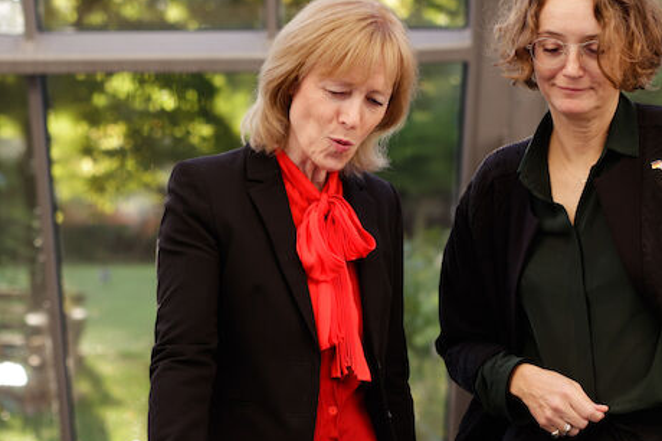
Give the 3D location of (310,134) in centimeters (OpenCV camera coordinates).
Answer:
(-3, -12, 163)

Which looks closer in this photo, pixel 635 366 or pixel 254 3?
pixel 635 366

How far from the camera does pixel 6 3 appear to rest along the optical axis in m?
4.01

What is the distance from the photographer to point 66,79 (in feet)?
13.3

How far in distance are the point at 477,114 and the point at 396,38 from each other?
238 centimetres

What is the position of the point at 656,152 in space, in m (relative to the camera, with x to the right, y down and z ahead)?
(0.50, -0.10, 1.73)

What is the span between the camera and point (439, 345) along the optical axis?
195 centimetres

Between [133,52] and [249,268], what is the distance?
250cm

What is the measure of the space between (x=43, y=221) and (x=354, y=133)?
276 centimetres

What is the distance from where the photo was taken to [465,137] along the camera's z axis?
405cm

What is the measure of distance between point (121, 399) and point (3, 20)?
4.91 ft

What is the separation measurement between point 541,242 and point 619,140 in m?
0.20

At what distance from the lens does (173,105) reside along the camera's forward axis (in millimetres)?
4113

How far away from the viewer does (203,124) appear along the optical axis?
163 inches

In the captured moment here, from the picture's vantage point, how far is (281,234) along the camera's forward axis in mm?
1616

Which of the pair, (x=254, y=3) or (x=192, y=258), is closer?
(x=192, y=258)

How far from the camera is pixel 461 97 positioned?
4.12m

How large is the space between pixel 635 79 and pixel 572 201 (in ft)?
0.68

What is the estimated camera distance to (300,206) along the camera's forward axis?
1670mm

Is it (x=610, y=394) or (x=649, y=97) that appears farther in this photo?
(x=649, y=97)

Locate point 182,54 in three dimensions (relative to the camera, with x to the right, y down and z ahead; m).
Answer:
(-0.51, -0.57, 3.92)
